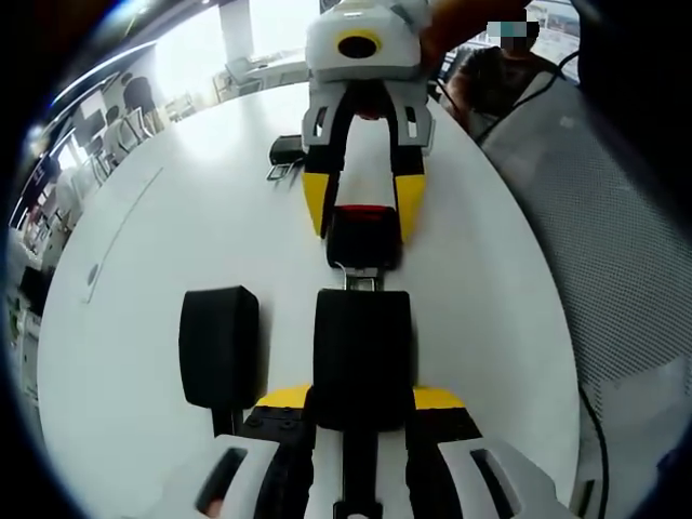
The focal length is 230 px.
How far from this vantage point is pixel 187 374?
0.334 ft

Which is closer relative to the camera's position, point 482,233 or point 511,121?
point 482,233

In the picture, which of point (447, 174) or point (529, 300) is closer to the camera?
point (529, 300)

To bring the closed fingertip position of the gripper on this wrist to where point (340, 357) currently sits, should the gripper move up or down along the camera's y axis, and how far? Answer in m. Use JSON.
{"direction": "up", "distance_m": 0.020}

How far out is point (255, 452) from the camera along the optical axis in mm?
48

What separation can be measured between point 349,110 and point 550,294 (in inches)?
9.26

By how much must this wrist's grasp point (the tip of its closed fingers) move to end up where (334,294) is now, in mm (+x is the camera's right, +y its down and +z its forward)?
(-15, -49, 5)

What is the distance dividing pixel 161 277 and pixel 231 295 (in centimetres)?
12.8

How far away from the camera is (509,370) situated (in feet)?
0.407

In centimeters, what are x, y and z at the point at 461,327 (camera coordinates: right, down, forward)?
(7.1, 3.4, 14.2)

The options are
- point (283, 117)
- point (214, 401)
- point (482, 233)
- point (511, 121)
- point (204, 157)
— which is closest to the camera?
point (214, 401)

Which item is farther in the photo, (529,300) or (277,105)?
(277,105)

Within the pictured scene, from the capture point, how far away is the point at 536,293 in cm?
15.2

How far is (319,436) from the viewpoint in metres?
0.110

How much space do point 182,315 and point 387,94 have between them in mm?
216

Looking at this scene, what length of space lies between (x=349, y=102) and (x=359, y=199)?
0.297 feet

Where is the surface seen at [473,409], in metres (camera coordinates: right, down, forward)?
(0.073, 0.084, 0.114)

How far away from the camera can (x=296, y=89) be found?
0.466 m

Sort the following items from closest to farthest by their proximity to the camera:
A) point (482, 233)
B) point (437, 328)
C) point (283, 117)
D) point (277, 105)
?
point (437, 328)
point (482, 233)
point (283, 117)
point (277, 105)

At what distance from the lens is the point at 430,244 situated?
0.576 ft

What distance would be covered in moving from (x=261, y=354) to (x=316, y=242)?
0.309ft

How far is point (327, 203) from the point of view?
6.38 inches

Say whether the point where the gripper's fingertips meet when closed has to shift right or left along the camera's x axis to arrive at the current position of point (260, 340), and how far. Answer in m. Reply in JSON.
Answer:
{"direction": "left", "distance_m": 0.069}

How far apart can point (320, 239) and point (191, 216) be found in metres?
0.166

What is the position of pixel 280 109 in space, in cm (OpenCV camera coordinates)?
(-15.9, -34.7, 36.1)

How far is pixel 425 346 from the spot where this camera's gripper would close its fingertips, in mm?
48

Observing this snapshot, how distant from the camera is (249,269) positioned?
167 mm
